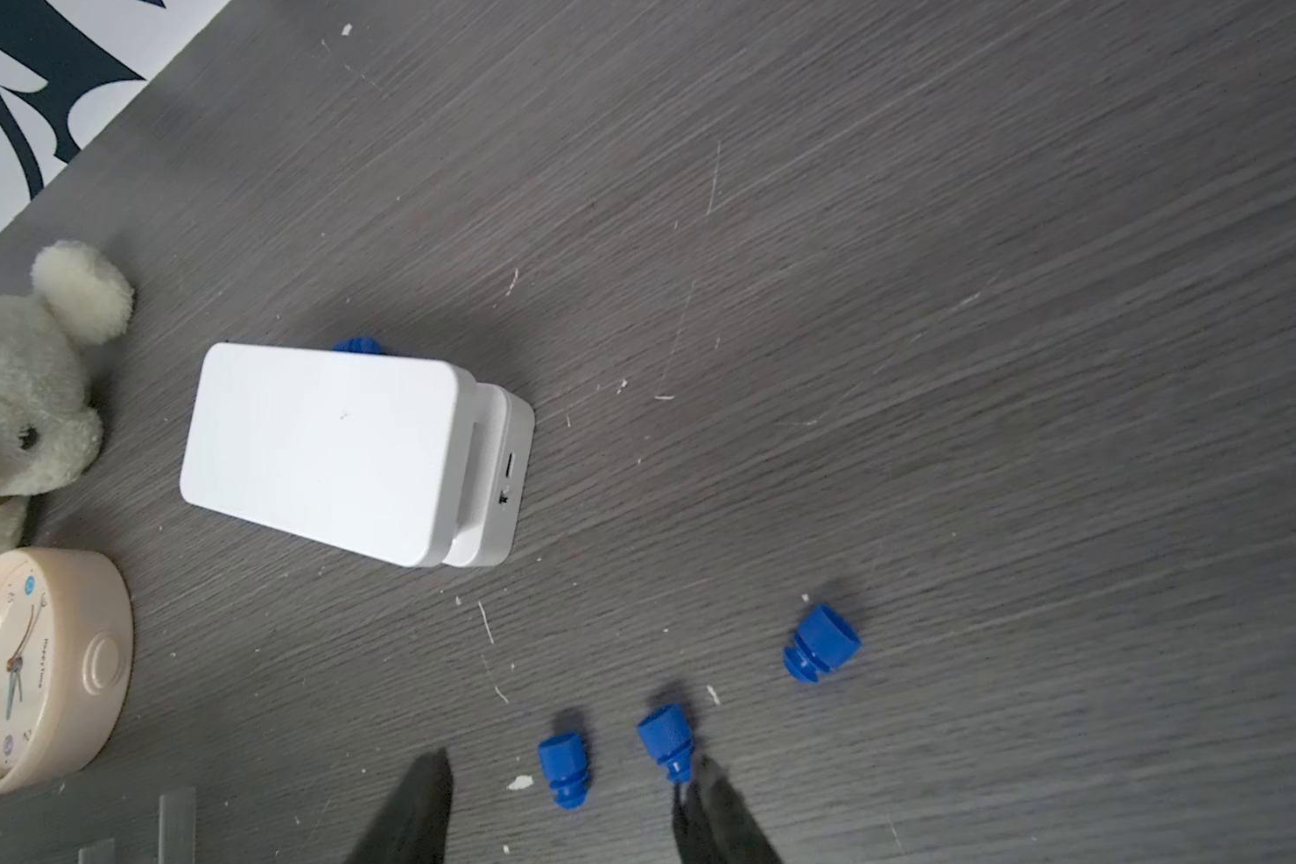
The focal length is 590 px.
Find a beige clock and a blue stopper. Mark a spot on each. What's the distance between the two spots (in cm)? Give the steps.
Beige clock: at (43, 636), depth ≈ 32.6 cm
Blue stopper: at (825, 641), depth ≈ 17.6 cm
Gap across the image ≈ 37.5 cm
Depth gap = 32.6 - 17.6 = 15.0 cm
Total distance = √(gap across the image² + depth gap²) = √(37.5² + 15.0²) = 40.4 cm
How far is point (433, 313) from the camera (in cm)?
28.4
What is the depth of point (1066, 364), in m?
0.169
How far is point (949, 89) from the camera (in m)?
0.195
